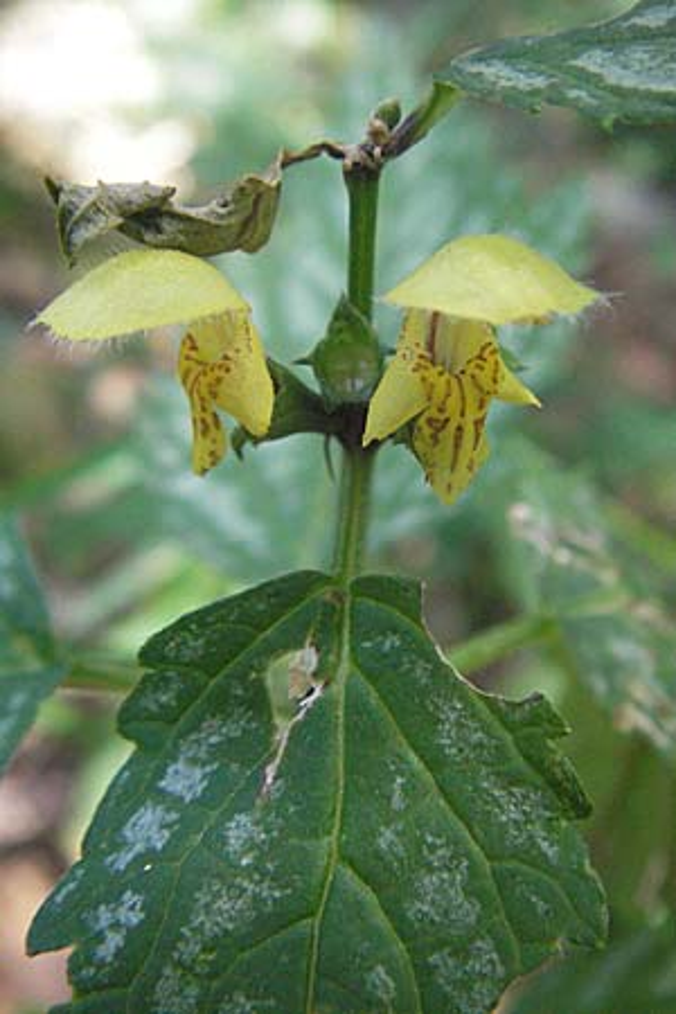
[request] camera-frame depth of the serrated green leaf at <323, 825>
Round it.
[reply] Close to 13 cm.
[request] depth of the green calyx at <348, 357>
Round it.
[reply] Close to 14 cm.
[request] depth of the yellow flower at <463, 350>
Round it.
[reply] Close to 13 cm.
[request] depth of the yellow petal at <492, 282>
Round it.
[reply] Close to 13 cm.
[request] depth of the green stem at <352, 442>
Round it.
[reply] Close to 14 cm.
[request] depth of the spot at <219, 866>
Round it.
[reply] Close to 13 cm.
